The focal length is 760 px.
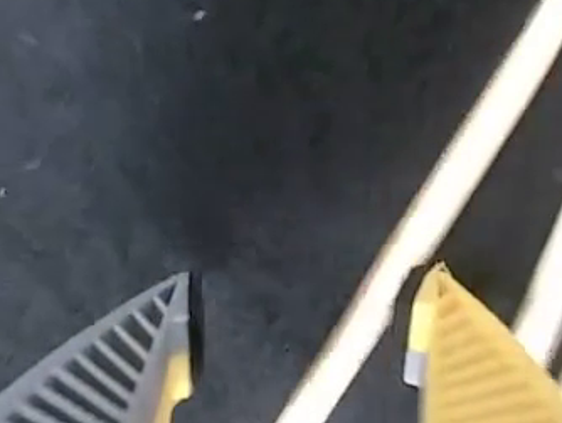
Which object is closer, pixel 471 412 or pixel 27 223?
pixel 471 412

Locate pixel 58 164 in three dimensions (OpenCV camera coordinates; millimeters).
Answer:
(-45, -10, 152)

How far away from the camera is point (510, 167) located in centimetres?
13.9

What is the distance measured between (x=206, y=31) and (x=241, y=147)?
2.3cm

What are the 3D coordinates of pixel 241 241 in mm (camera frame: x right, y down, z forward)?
(-8, 6, 151)

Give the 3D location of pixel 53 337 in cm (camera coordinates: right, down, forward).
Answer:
(-4.9, 2.7, 16.3)

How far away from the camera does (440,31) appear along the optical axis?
13.3cm

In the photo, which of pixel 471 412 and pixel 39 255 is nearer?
pixel 471 412

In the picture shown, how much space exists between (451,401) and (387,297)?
4.5cm

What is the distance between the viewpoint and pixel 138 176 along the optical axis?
150 mm

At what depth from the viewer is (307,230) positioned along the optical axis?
14.8 cm

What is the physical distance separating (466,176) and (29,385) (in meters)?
0.083

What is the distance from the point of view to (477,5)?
0.131 meters

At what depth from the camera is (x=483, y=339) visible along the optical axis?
0.383 feet

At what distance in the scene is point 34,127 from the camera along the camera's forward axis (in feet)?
0.493

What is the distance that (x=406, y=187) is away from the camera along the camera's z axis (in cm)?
14.3

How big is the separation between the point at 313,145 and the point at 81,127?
4.6cm

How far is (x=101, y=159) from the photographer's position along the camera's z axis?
0.493 feet

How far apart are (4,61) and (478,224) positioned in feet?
0.317

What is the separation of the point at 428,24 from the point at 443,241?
4.0cm

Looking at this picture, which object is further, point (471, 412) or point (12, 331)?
point (12, 331)
